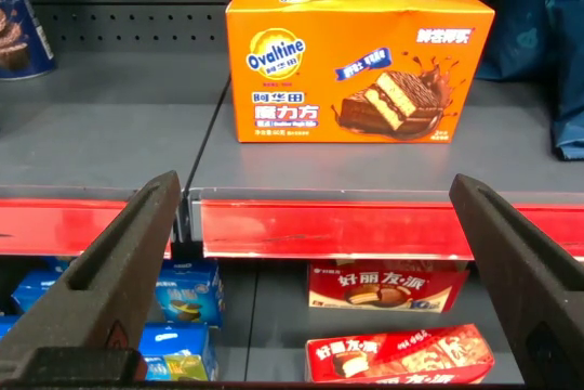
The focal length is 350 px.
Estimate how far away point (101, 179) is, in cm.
25.9
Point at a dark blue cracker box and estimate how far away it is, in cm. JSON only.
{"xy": [189, 290], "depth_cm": 52.8}
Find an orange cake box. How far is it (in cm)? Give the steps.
Location: (353, 68)
Opposite edges: (231, 71), (474, 71)
Apparent span = 474 − 231 = 243 px
Physical span ≈ 17.0 cm
Depth = focal length × physical span / apparent span = 350 × 17.0 / 243 = 24.5 cm
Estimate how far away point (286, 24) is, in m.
0.220
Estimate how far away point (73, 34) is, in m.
0.450
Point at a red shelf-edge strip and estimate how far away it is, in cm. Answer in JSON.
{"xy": [300, 229], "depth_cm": 23.8}
